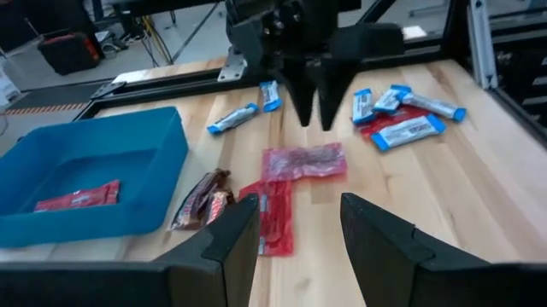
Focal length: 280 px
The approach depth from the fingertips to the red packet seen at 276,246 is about 14.0 centimetres.
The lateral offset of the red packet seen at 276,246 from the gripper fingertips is 1.0 centimetres left.
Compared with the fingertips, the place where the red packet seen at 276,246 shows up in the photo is lower.
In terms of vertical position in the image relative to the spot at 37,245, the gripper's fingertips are further up.
